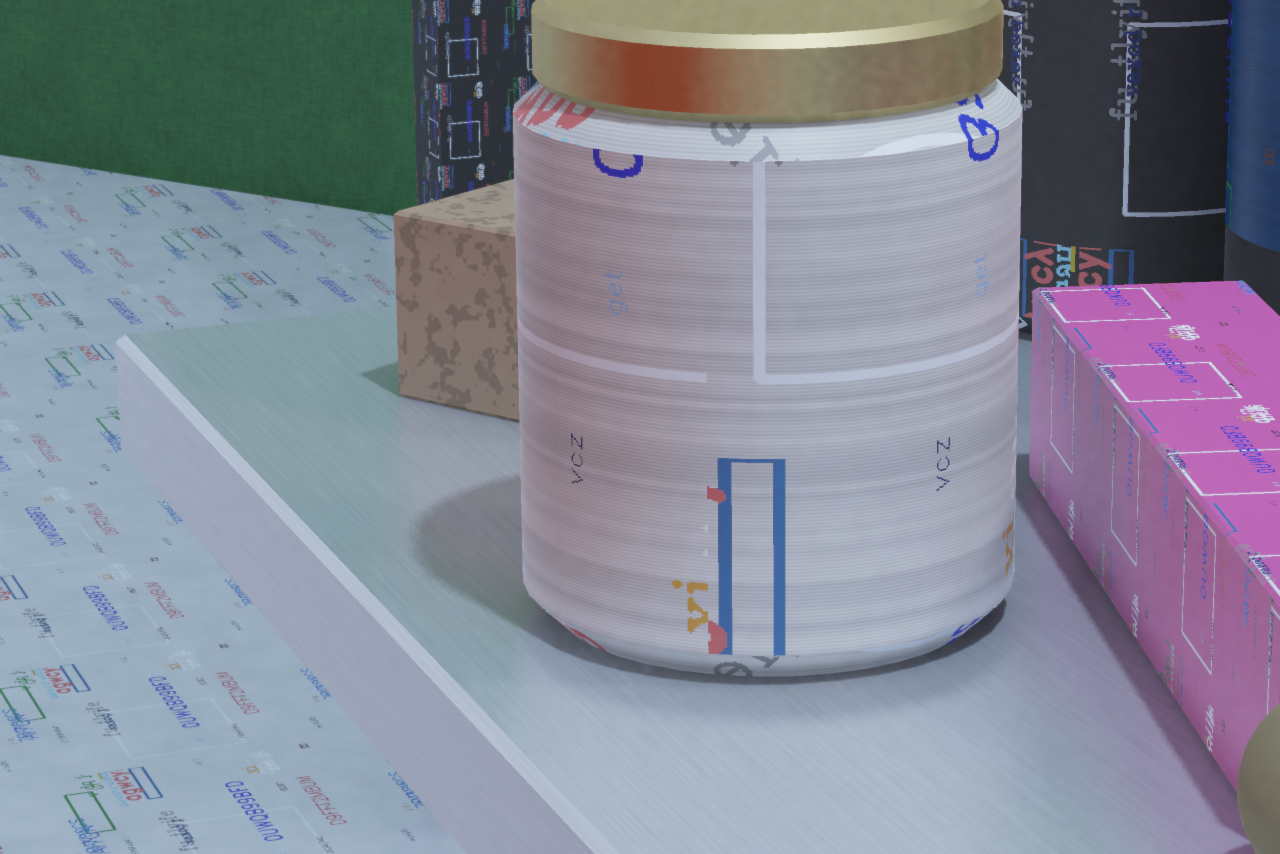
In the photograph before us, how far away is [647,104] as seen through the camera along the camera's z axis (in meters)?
0.621

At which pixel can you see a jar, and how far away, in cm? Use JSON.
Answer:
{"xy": [768, 328], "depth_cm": 62.2}

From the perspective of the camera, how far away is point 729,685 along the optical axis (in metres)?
0.642

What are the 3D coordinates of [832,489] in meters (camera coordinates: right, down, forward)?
(0.032, 0.011, 0.631)

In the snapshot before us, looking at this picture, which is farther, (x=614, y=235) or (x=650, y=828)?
(x=614, y=235)

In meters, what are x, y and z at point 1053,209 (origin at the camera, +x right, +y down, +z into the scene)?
(0.093, -0.049, 0.841)

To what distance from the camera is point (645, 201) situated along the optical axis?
0.622 meters

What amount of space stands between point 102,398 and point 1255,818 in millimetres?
3250

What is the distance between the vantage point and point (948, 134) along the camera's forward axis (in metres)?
0.626

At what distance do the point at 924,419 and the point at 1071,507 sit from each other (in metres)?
0.086

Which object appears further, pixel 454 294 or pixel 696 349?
pixel 454 294

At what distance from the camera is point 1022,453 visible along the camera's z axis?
771 mm

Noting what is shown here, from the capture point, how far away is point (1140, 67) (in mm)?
825

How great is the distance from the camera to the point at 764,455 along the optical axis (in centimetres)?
62.9

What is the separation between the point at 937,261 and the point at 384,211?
12.717ft

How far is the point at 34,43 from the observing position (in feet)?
15.572

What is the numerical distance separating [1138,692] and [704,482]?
0.082 metres
